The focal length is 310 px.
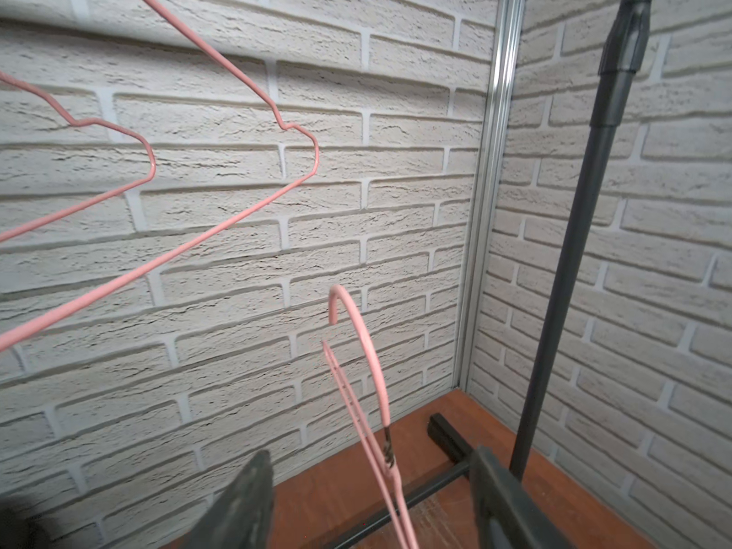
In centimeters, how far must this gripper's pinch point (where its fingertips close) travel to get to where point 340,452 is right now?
58.7

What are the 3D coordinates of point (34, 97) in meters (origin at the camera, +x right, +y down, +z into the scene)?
(-0.311, -0.156, 0.304)

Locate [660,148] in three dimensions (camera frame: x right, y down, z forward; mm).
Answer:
(401, -159, 410)

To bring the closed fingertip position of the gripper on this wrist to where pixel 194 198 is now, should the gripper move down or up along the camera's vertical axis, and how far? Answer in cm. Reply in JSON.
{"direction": "up", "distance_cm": 14.2}

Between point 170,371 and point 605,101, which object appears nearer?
point 605,101

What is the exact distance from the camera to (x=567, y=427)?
586 millimetres

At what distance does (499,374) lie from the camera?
709 millimetres

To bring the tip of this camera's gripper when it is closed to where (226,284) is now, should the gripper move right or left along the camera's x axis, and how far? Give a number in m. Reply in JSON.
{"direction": "left", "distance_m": 0.203}

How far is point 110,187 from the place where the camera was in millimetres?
354

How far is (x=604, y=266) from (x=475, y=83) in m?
0.38

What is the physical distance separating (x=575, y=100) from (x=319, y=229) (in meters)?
0.45

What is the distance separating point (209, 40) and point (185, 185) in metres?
0.15

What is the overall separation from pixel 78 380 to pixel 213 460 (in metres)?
0.23

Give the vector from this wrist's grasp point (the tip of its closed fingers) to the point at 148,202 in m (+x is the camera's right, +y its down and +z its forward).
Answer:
(-0.261, -0.133, 0.282)

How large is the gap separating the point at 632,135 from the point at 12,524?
915 mm

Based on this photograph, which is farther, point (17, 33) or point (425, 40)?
point (425, 40)

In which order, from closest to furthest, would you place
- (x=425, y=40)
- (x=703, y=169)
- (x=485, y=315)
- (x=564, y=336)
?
(x=703, y=169), (x=425, y=40), (x=564, y=336), (x=485, y=315)

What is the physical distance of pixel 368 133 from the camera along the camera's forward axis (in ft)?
1.61

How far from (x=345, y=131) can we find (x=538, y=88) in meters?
0.35

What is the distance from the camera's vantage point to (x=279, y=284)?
492 mm

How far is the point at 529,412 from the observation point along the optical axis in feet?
1.37

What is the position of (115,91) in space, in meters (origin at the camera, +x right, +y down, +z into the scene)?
(-0.258, -0.177, 0.331)

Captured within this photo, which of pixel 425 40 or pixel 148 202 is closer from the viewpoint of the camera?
pixel 148 202

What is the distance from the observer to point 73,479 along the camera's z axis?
1.367 feet

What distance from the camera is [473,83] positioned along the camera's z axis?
0.57 m

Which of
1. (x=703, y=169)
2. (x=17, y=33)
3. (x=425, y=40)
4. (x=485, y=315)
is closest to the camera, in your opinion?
(x=17, y=33)

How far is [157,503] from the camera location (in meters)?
0.48
